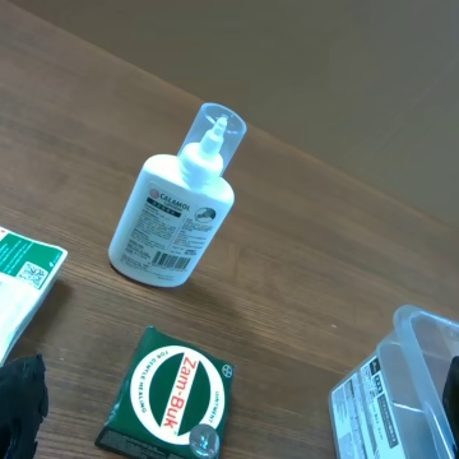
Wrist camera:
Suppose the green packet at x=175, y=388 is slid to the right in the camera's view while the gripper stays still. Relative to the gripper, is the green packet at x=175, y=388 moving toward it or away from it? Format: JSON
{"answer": "toward it"}

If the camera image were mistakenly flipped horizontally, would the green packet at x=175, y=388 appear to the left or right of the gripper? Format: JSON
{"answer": "right"}

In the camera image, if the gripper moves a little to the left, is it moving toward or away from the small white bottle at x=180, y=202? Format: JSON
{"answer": "toward"}

